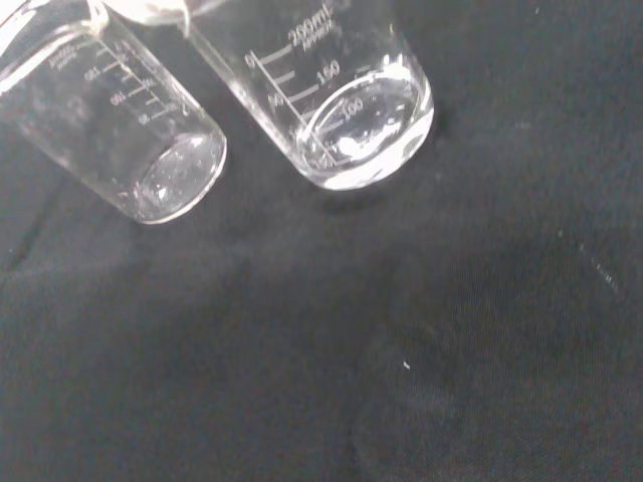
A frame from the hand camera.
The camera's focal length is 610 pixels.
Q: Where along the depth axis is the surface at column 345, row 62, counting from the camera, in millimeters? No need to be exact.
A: I'd say 203 mm.
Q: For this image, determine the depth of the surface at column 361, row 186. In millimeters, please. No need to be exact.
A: Depth: 241 mm.
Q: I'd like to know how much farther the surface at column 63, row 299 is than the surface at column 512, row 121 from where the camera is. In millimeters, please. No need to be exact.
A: 81 mm more distance.
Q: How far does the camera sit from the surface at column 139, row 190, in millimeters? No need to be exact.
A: Roughly 282 mm.
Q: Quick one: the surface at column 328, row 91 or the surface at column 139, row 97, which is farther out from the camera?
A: Looks like the surface at column 139, row 97.
